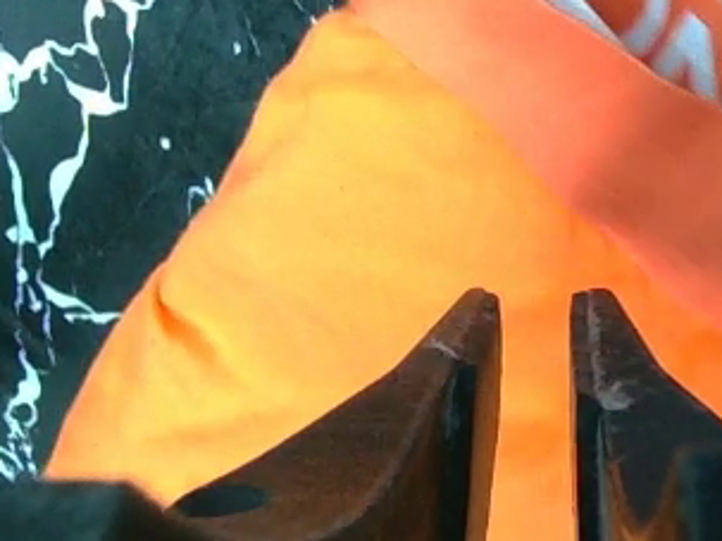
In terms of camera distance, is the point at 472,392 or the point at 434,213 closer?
the point at 472,392

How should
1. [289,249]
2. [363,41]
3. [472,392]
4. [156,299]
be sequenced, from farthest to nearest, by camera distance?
[156,299] > [289,249] > [363,41] > [472,392]

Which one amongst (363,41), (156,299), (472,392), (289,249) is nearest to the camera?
(472,392)

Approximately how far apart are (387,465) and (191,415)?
174 mm

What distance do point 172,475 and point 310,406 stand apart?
56mm

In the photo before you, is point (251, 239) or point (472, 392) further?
point (251, 239)

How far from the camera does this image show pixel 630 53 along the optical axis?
14.3cm

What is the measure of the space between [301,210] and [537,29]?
0.072 metres

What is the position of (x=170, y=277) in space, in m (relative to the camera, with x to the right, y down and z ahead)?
(-0.040, 0.001, 0.241)

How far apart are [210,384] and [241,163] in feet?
0.181

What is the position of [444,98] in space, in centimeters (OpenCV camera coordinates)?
(1.4, -2.9, 17.6)

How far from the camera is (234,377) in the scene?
238 mm

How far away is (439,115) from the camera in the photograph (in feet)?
0.585

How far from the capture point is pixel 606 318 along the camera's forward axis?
12.5cm

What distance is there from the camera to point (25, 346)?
34.7cm

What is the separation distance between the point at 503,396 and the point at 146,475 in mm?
113

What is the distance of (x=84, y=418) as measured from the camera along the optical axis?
288 millimetres

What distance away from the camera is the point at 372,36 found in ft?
0.592

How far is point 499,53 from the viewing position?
155 millimetres

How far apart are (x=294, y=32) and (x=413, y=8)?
5.7cm

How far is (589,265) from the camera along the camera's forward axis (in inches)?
6.81

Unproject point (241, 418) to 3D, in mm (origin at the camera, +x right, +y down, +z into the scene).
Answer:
(-25, 32, 243)

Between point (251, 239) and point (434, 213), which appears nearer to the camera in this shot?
point (434, 213)
